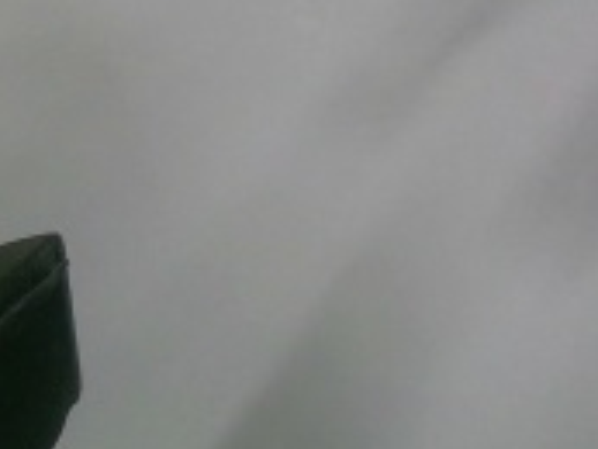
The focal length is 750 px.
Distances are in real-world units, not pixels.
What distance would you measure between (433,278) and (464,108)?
0.160ft

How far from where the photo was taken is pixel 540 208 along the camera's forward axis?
0.592 ft

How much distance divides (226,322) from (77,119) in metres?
0.07

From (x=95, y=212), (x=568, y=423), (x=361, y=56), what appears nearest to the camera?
(x=568, y=423)

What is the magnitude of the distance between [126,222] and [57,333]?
0.301 ft

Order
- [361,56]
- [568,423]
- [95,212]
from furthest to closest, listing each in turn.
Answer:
[361,56] > [95,212] > [568,423]

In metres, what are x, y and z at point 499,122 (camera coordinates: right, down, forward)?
(0.052, -0.026, 0.191)

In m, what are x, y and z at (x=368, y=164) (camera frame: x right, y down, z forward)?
(0.017, -0.015, 0.186)

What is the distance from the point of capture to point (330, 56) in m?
0.20

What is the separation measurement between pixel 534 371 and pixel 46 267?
11.4 centimetres

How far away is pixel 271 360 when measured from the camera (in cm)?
16.4

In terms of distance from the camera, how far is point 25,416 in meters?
0.08

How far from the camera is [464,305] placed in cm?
17.0

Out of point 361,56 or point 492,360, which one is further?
point 361,56

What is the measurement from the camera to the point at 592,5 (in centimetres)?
20.9

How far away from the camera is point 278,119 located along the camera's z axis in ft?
0.63

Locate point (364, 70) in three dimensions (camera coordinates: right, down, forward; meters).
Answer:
(0.018, -0.041, 0.198)

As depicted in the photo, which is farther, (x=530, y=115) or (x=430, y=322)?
(x=530, y=115)

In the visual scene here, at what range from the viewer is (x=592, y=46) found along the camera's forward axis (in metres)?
0.20

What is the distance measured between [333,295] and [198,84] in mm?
67

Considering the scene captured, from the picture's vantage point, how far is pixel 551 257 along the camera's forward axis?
0.17 meters

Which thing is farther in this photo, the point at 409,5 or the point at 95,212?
the point at 409,5

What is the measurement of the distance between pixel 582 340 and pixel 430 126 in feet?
0.21
